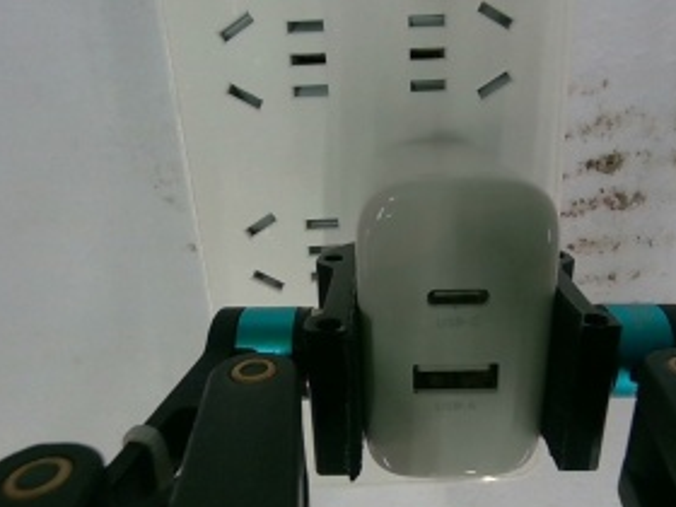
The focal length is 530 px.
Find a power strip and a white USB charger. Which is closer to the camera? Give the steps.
Power strip: pixel (360, 131), depth ≈ 11.5 cm
White USB charger: pixel (455, 344), depth ≈ 8.7 cm
Comparison: 8.7 < 11.5
Answer: white USB charger
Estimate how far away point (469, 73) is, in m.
0.112
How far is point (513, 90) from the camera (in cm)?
11.3
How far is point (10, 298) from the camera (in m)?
0.158
